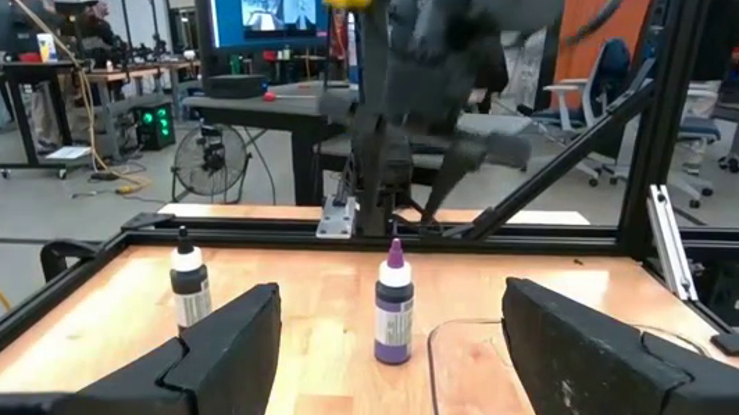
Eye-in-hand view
Could you estimate how much farther the spot at pixel <723, 343> is from the camera than the spot at pixel <307, 396>?
The difference in camera distance, the spot at pixel <723, 343> minus the spot at pixel <307, 396>, is 72 mm.
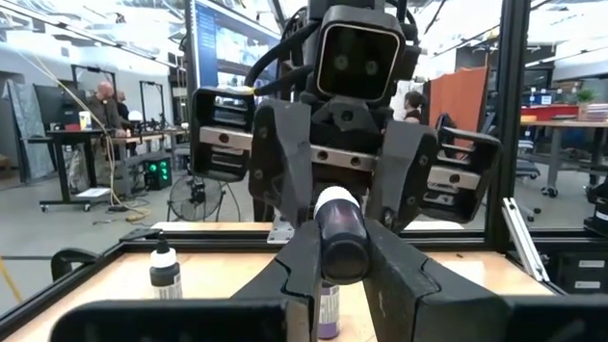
Could you estimate how much farther the spot at pixel <42, 329> is from the camera than the spot at pixel <325, 175>?
The difference in camera distance, the spot at pixel <42, 329> minus the spot at pixel <325, 175>, is 198 mm.
